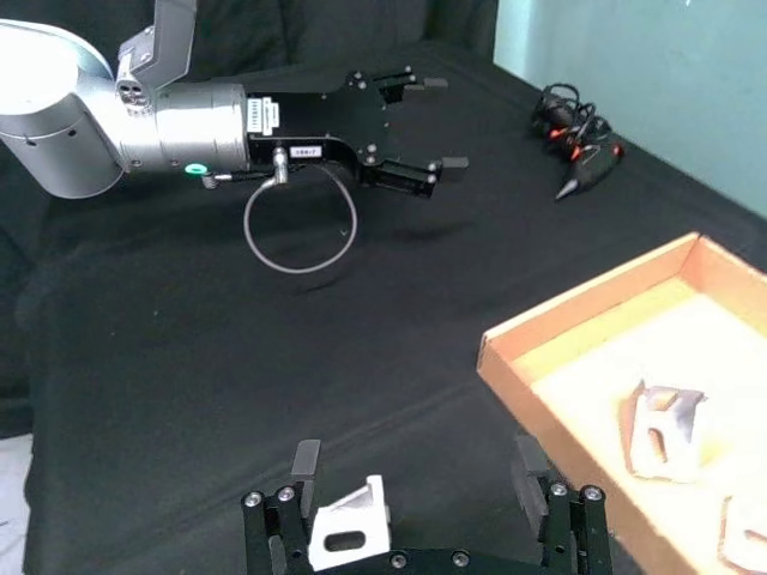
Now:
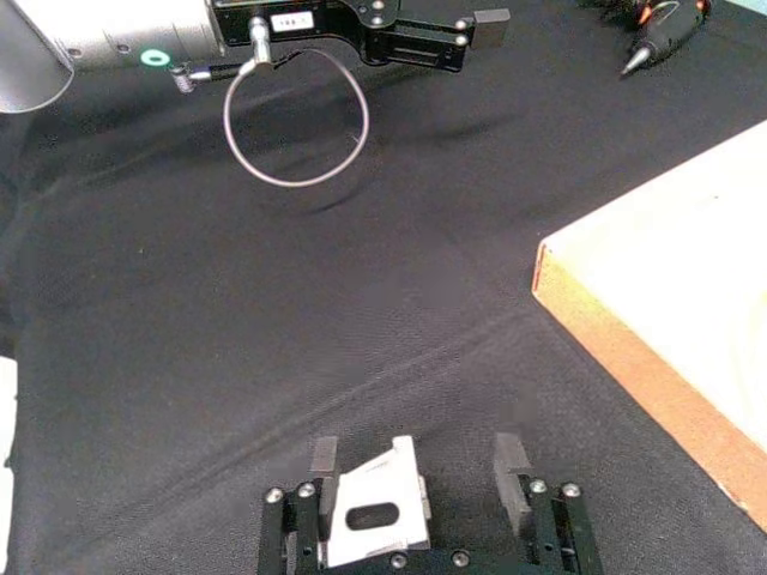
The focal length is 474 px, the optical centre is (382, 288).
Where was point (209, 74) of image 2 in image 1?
[230, 176]
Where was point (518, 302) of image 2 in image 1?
[465, 377]
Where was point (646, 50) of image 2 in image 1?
[575, 182]
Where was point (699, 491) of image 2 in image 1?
hidden
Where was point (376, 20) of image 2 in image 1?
[370, 160]
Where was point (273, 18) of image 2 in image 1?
[292, 148]
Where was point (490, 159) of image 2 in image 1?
[450, 259]
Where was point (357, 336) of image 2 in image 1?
[338, 397]
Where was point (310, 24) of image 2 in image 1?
[319, 154]
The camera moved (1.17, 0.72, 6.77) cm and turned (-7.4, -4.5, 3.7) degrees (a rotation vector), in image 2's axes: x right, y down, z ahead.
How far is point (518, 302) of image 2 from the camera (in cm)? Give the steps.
In image 1: (465, 377)
Lens distortion: small
With the camera's turn undone = (465, 377) rotated by (7.4, 4.5, -3.7) degrees = (506, 309)
Parallax in x = 506 - 518 = -12 px
Pixels from centre = 506 - 382 = 124 px
Depth = (focal length · move right - pixels from centre · move ahead) / parallax = (474 · 1.17 - 124 · 6.77) / (-12) = (554.58 - 839.48) / (-12) = -284.9 / (-12) = 23.7 cm
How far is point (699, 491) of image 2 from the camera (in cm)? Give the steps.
In image 1: hidden, so can't triangulate
Estimated depth ≈ 18.4 cm
